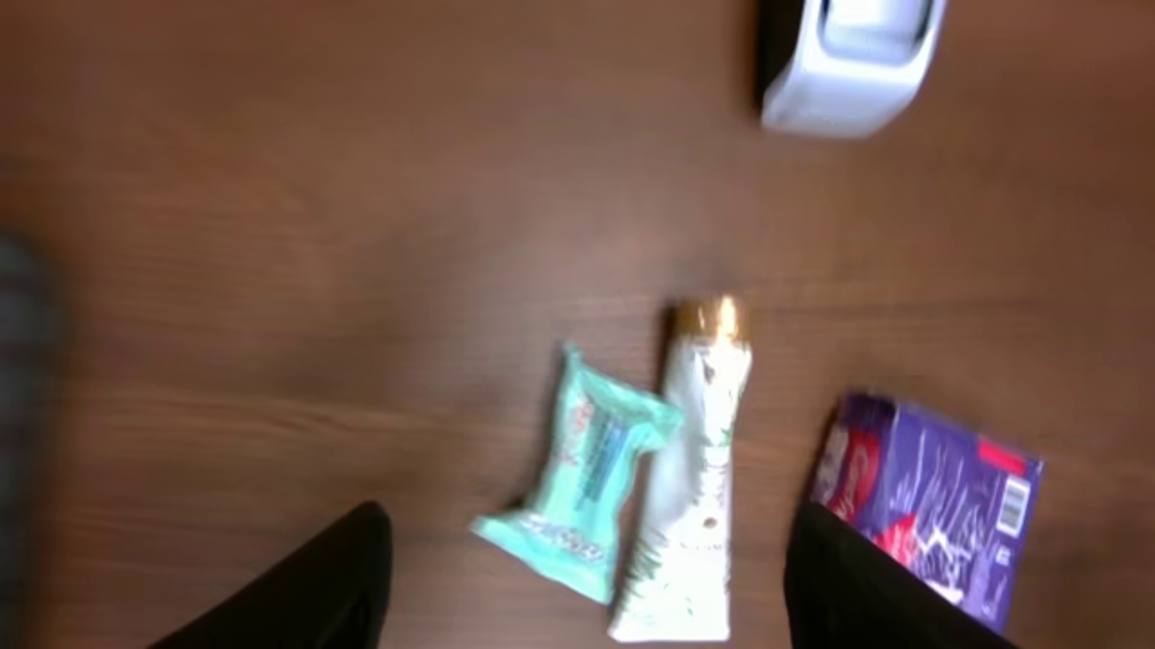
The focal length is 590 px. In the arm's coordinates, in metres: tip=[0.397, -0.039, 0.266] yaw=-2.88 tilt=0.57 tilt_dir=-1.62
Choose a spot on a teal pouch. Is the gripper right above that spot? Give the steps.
Teal pouch: at (616, 422)
Going straight down, the gripper lands at: (490, 417)
Error right in the image ≈ 0.072 m
Error up in the image ≈ -0.001 m
Image right, in the arm's axes = (cos(yaw), sin(yaw)) = (cos(-2.88), sin(-2.88)) = (-0.966, -0.259)
Image up, in the arm's axes = (-sin(yaw), cos(yaw)) = (0.259, -0.966)
Move = error right × image right + error up × image up = 0.072 × (-0.966, -0.259) + (-0.001) × (0.259, -0.966) = (-0.070, -0.018) m
Target = tip + move = (0.397, -0.039) + (-0.070, -0.018) = (0.327, -0.057) m
Distance to move = √((-0.070)² + (-0.018)²) = 0.072 m
Lined up (within 0.02 m)? 0.072 ≥ 0.02, so no
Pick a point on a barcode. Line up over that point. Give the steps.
Barcode: at (1016, 493)
Going straight down, the gripper lands at: (490, 417)
Error right in the image ≈ 0.326 m
Error up in the image ≈ -0.044 m
Image right, in the arm's axes = (cos(yaw), sin(yaw)) = (cos(-2.88), sin(-2.88)) = (-0.966, -0.259)
Image up, in the arm's axes = (-sin(yaw), cos(yaw)) = (0.259, -0.966)
Move = error right × image right + error up × image up = 0.326 × (-0.966, -0.259) + (-0.044) × (0.259, -0.966) = (-0.326, -0.042) m
Target = tip + move = (0.397, -0.039) + (-0.326, -0.042) = (0.071, -0.081) m
Distance to move = √((-0.326)² + (-0.042)²) = 0.329 m
Already lined up (within 0.02 m)? 0.329 ≥ 0.02, so no
